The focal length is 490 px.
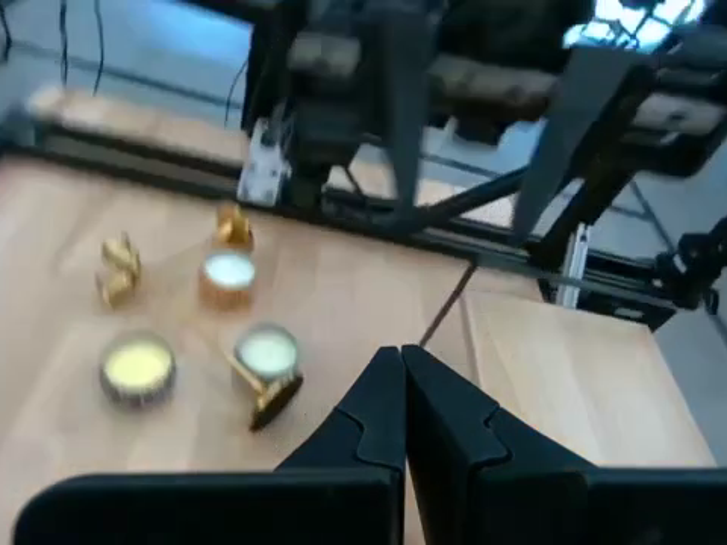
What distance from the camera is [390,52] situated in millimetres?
181

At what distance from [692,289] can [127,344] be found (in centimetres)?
79.1

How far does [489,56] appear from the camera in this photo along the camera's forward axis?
19.5 cm

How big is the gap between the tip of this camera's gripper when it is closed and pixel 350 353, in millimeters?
430

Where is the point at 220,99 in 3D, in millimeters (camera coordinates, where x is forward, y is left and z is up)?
(2488, 735, 887)

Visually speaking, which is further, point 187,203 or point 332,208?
point 332,208

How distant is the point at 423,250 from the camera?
697mm

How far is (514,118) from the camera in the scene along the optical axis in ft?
0.701

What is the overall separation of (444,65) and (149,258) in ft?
1.442

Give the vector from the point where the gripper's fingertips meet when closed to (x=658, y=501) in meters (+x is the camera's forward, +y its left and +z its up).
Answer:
(-0.074, -0.015, 0.003)

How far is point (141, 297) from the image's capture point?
0.500 meters

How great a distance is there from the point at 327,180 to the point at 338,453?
662 mm

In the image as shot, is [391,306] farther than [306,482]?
Yes

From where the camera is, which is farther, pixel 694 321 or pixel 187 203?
pixel 694 321

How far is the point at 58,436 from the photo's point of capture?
38.6cm

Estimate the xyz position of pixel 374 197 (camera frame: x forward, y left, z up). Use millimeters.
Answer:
(711, -16, 108)

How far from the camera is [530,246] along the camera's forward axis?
0.732m

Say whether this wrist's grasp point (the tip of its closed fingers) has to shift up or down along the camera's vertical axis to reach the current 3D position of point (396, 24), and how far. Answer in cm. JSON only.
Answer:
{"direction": "up", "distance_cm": 11.1}

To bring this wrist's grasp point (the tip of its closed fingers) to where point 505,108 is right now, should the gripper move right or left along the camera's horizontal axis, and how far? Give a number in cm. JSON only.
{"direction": "right", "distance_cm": 5.3}

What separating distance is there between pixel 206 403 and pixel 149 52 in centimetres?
271.0

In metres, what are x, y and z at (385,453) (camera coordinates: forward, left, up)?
(0.062, -0.003, -0.023)

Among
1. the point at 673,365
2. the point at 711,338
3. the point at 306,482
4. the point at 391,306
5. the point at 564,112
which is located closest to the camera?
the point at 306,482

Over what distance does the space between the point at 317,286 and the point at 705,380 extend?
2.112 meters

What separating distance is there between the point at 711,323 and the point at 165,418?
8.713 ft

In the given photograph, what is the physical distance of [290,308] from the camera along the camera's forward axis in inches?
21.72

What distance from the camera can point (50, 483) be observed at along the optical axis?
0.366 metres

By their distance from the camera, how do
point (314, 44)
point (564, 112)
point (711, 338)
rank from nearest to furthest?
point (564, 112) < point (314, 44) < point (711, 338)
